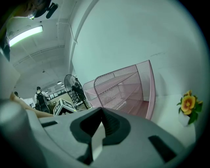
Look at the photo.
Of the surface at (122, 58) and the surface at (137, 83), which has the smaller depth?
Options: the surface at (137, 83) | the surface at (122, 58)
-> the surface at (137, 83)
The surface at (66, 57) further away than the surface at (146, 69)?
Options: Yes | No
-> Yes
Depth estimate for the surface at (91, 68), please.
Options: 1627 mm | 824 mm
-> 824 mm
Which has the larger depth value, the surface at (64, 96) or the surface at (139, 84)?
Options: the surface at (139, 84) | the surface at (64, 96)
-> the surface at (64, 96)
How far apart are the surface at (137, 83) and the surface at (64, 96) in real space, point to point?
Options: 1596 mm | 3006 mm
-> 3006 mm
